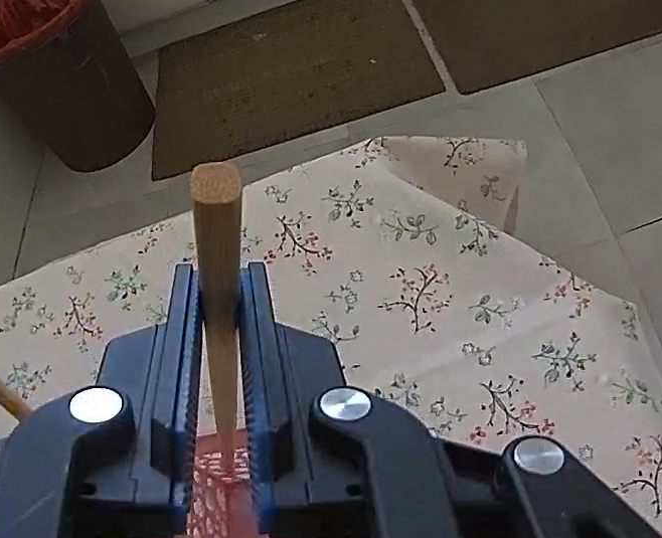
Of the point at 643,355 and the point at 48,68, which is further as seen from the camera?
the point at 48,68

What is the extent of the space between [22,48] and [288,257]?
1.912ft

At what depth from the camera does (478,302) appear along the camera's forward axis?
442 mm

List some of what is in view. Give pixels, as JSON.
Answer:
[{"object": "pink holder", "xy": [220, 521]}]

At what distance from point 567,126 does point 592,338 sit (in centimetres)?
51.2

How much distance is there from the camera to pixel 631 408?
364mm

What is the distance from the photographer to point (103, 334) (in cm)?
49.6

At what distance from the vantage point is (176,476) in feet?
0.243

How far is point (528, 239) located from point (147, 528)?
28.71 inches

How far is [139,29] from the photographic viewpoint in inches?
44.09

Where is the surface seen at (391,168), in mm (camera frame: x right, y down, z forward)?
(51, -82, 511)

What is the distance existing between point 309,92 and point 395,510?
97.8 cm

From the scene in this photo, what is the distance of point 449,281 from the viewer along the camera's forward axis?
0.456m

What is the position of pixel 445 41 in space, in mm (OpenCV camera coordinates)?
(199, -367, 975)

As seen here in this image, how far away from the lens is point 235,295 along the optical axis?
0.376ft

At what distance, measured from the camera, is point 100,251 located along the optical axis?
1.775ft

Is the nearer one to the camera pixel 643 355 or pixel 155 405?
pixel 155 405

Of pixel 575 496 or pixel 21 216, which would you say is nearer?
pixel 575 496
